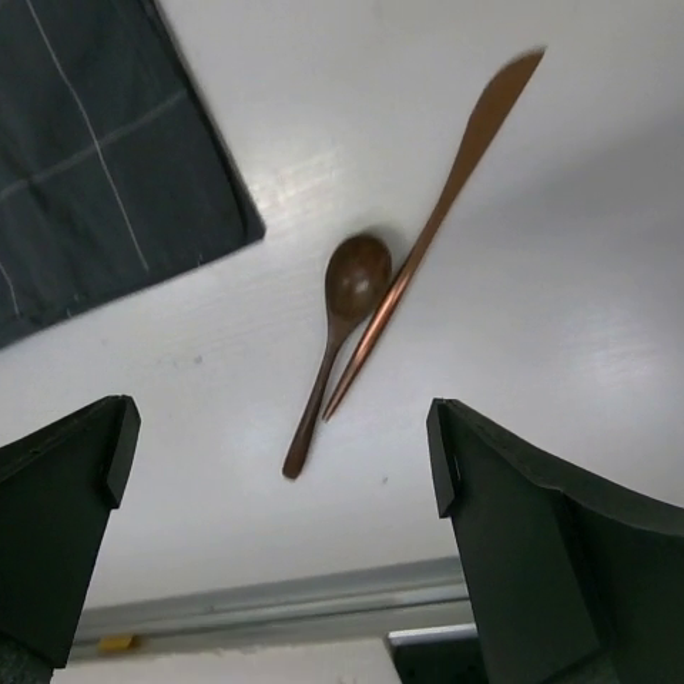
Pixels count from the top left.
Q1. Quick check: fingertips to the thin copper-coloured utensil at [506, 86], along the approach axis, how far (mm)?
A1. 167 millimetres

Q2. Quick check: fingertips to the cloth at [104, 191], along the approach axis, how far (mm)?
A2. 179 millimetres

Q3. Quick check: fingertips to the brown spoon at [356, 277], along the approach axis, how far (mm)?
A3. 122 millimetres

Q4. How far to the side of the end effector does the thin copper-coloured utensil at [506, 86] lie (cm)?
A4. 9.7 centimetres to the right

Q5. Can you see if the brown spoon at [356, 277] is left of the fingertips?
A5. nope

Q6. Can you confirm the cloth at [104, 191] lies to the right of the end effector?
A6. nope

